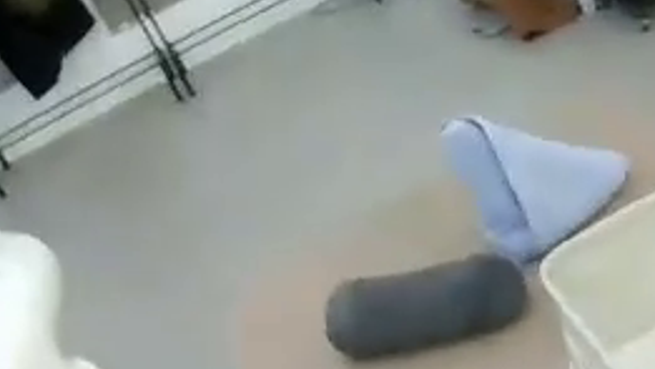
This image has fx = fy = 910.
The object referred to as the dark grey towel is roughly 20.7 centimetres long.
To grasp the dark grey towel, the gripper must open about 7.8 centimetres.
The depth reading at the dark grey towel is 90.0 centimetres.
